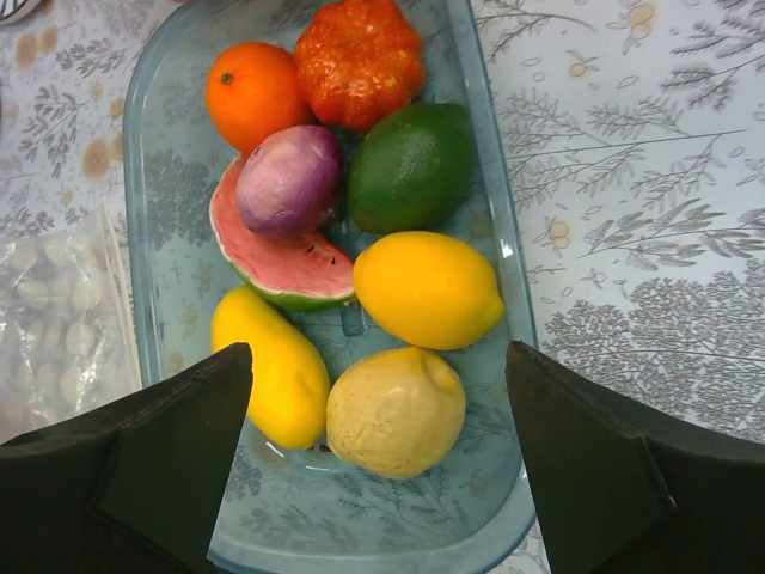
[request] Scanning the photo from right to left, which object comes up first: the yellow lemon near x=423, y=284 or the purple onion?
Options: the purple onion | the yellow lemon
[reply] the yellow lemon
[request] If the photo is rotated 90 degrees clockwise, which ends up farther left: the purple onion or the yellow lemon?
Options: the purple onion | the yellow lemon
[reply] the yellow lemon
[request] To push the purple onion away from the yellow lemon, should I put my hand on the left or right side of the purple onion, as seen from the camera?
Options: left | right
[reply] right
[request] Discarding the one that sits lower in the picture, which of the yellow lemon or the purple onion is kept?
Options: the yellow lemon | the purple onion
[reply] the purple onion
